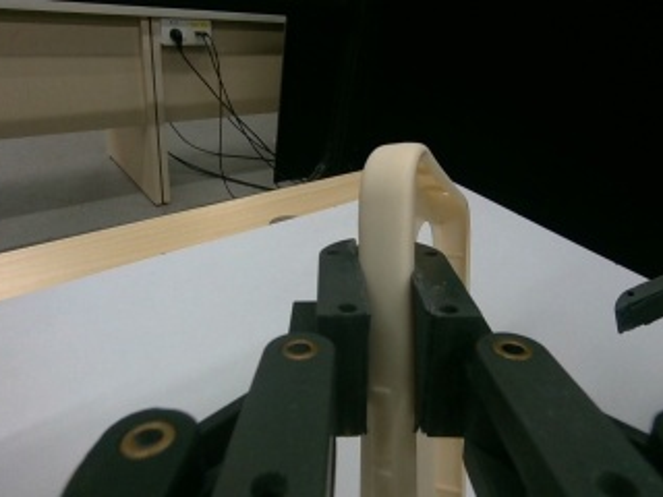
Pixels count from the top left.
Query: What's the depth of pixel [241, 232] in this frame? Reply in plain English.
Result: I'd say 48 centimetres.
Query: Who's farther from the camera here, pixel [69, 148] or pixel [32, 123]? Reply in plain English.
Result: It would be pixel [69, 148].
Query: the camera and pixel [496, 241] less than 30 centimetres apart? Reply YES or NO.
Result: NO.
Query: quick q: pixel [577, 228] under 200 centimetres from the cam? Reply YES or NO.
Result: YES.
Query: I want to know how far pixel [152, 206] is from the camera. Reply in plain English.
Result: Maybe 175 centimetres.
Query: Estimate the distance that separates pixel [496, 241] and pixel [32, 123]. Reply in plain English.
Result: Close to 145 centimetres.
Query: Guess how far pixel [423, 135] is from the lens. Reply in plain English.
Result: 131 centimetres or so.
